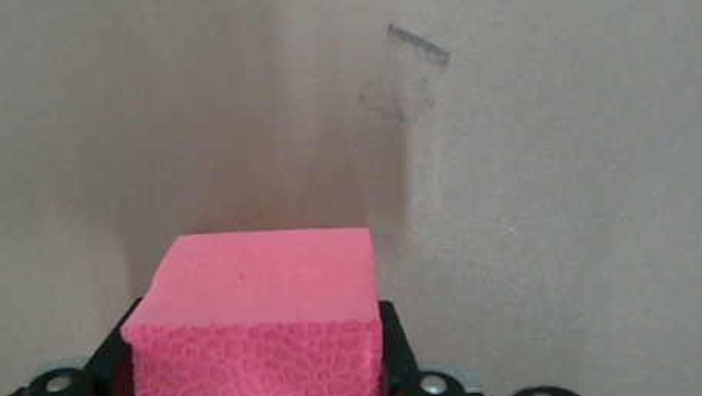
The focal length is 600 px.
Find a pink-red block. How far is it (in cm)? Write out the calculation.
Position in the image: (253, 332)
Edges: (134, 368), (380, 358)
Size in pixels = √((380 - 134)² + (368 - 358)²) = 246 px
Physical size ≈ 5.3 cm
Distance from the camera = focal length · physical size / size in pixels = 600 · 5.3 / 246 = 12.9 cm
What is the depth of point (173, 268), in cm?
15.6
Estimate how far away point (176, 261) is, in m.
0.160
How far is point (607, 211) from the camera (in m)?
0.177
